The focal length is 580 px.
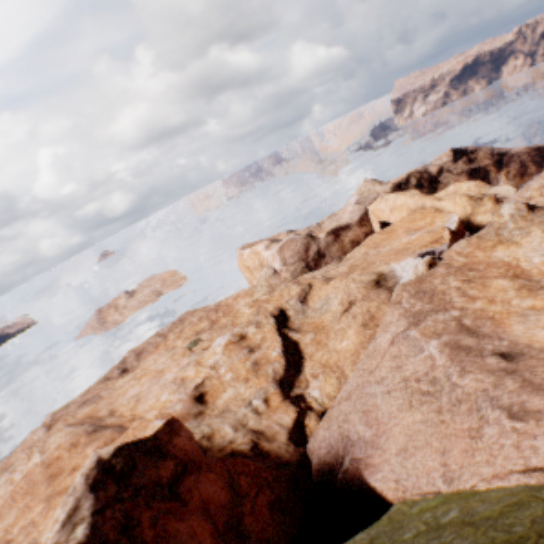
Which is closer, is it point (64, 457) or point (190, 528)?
point (190, 528)

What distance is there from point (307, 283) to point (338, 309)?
984 cm

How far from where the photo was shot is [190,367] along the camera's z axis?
52.1 meters

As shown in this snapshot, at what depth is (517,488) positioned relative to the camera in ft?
68.6

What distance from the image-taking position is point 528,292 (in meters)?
33.3

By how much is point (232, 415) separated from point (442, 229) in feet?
90.8

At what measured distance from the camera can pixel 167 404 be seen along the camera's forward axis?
46.2 meters

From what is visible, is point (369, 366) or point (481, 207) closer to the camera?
point (369, 366)

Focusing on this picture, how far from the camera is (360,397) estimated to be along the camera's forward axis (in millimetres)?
34628

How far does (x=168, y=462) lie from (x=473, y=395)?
13.8 m

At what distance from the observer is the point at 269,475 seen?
98.0 ft

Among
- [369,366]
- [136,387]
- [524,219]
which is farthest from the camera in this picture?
[136,387]

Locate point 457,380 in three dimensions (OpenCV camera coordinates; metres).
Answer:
(9.01, 5.22, 27.70)

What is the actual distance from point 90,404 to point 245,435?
23.4 meters

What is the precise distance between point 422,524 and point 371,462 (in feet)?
26.7

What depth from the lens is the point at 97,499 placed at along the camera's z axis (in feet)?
70.2

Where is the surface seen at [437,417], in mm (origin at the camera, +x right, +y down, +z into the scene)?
(8164, 7070, 28249)

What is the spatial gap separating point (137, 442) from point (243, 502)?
19.4ft

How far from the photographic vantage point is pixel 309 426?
3748 cm

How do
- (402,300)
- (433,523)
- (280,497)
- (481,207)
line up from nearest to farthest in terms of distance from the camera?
(433,523), (280,497), (402,300), (481,207)

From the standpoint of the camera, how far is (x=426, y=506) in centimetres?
2361

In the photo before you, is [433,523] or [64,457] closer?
[433,523]

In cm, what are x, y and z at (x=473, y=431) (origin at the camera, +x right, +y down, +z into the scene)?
(882, 691, 2495)
